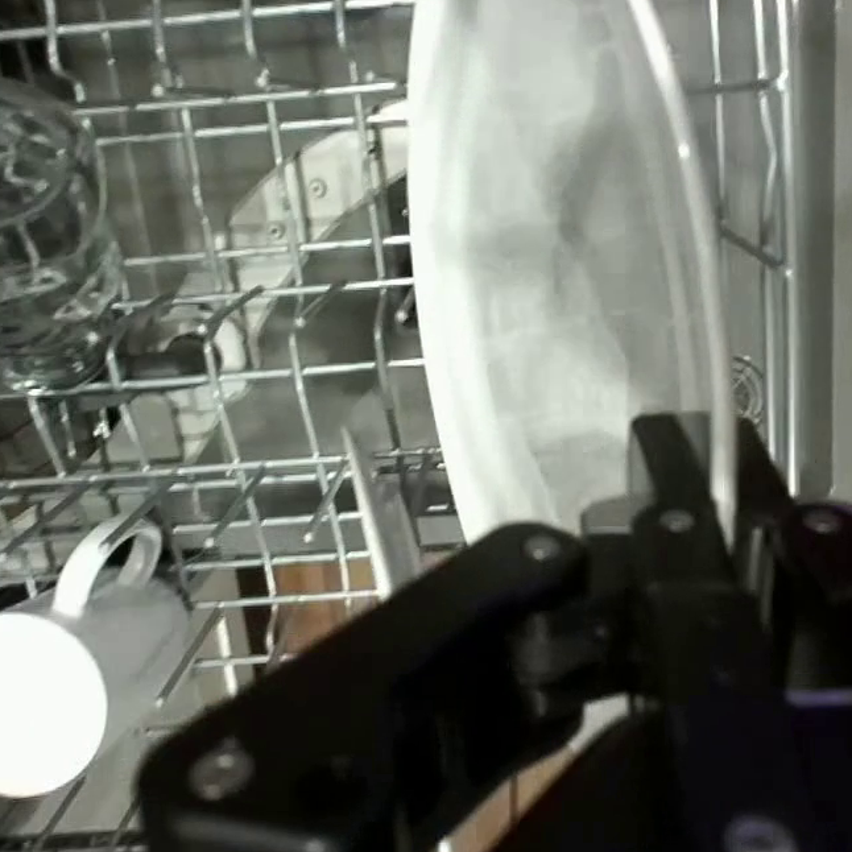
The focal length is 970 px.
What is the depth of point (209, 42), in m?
0.823
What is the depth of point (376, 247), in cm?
47.8
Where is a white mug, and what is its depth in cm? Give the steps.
Position in the image: (20, 707)
Edges: (20, 604), (119, 736)
Span in pixels = √((119 − 20)² + (736 − 604)²) = 165 px
True span ≈ 7.6 cm
Distance = focal length × true span ÷ span in pixels = 970 × 7.6 ÷ 165 = 44.7 cm
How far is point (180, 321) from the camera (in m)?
0.499
